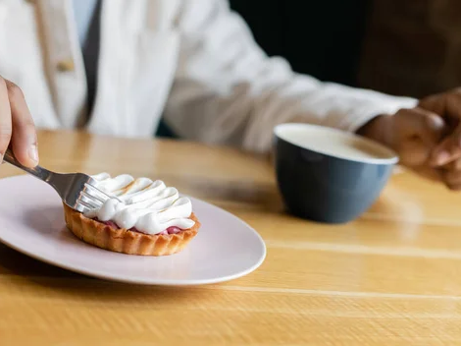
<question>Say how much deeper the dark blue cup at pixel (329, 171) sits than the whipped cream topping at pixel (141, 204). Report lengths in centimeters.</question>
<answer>12.7</answer>
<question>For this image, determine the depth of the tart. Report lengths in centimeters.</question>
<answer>65.4</answer>
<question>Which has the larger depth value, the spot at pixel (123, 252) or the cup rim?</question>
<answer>cup rim</answer>
